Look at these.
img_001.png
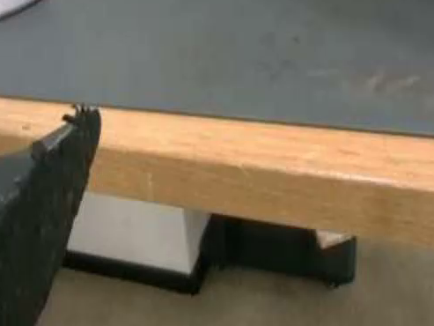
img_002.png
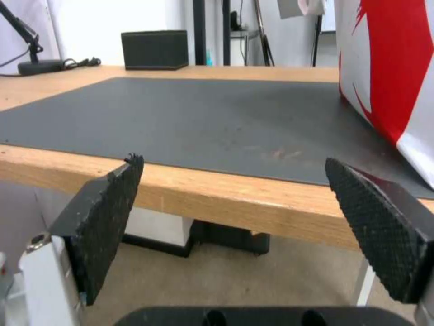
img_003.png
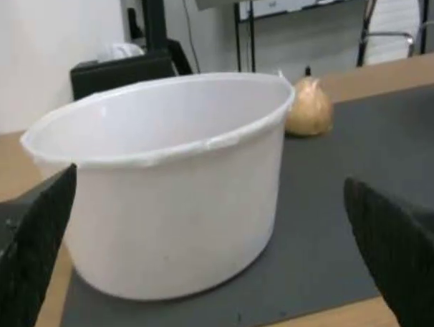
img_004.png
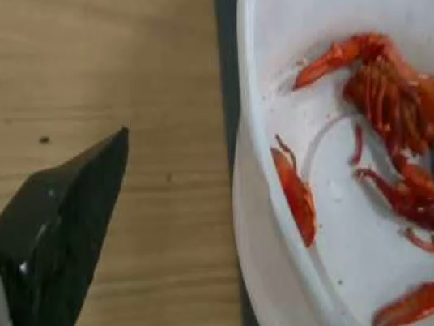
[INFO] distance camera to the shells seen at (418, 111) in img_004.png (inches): 9.0
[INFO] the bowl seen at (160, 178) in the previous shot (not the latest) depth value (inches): 8.0
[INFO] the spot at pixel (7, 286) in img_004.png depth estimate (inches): 3.1
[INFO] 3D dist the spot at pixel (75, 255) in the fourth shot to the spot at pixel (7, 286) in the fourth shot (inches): 0.8
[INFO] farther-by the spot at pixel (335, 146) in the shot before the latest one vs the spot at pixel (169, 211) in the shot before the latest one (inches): 9.8
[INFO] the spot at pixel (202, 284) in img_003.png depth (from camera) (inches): 9.6
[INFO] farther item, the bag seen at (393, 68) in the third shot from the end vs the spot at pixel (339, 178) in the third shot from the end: bag seen at (393, 68) in the third shot from the end
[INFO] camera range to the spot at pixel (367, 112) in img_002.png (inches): 9.9
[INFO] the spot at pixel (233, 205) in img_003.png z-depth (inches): 9.1
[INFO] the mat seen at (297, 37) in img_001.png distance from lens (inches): 11.4
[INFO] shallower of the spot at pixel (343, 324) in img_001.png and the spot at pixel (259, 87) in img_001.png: spot at pixel (259, 87) in img_001.png
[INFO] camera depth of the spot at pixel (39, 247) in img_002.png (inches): 2.5
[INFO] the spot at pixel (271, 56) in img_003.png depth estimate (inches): 127.6
